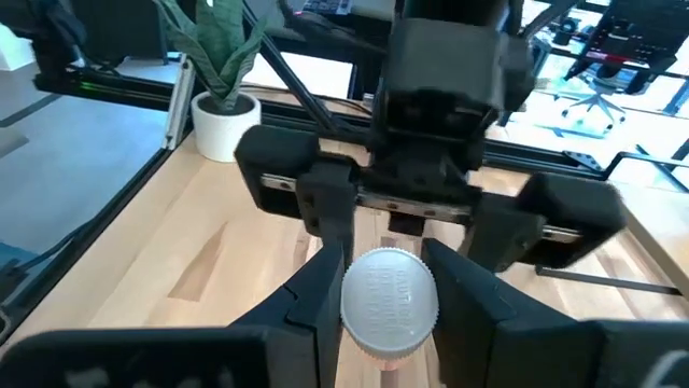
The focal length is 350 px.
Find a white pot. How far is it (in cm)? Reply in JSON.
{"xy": [219, 128], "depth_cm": 49.3}
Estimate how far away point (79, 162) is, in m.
1.759
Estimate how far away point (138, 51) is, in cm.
261.6
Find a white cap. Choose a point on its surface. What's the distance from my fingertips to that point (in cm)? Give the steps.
Where the fingertips would meet: pixel (385, 254), depth ≈ 10.9 cm
White cap: pixel (389, 307), depth ≈ 8.6 cm
Ahead = object depth − fingertip depth = 8.6 − 10.9 = -2.3 cm
Right of the fingertips ≈ -0.1 cm
Down from the fingertips ≈ 0.9 cm
Distance = √(ahead² + right² + down²) = √((-2.3)² + (-0.1)² + 0.9²) = 2.5 cm
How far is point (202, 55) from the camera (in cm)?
43.3
